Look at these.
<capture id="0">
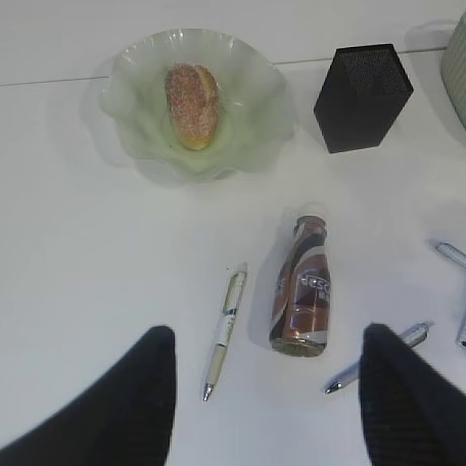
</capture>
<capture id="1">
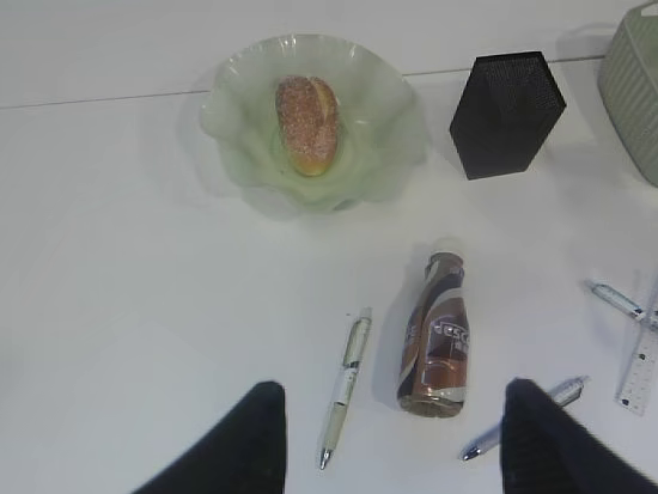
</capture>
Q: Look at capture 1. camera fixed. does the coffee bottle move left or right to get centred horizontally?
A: left
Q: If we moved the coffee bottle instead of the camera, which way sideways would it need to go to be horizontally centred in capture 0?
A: left
